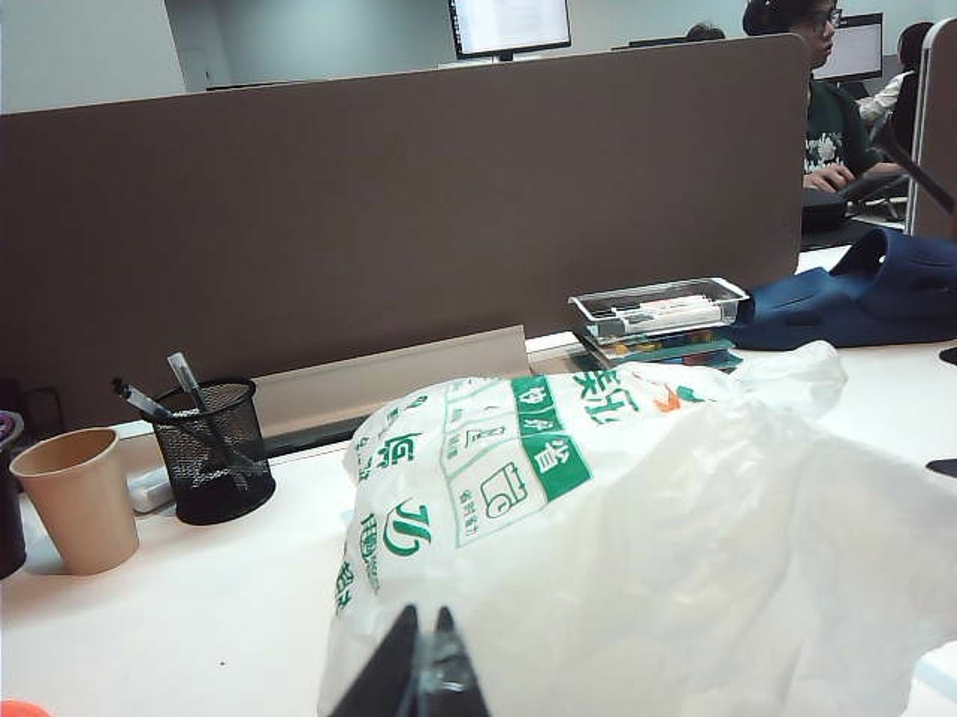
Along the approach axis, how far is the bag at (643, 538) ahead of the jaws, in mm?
Approximately 140 millimetres.
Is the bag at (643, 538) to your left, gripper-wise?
No.
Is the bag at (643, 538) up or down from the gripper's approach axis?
Down.
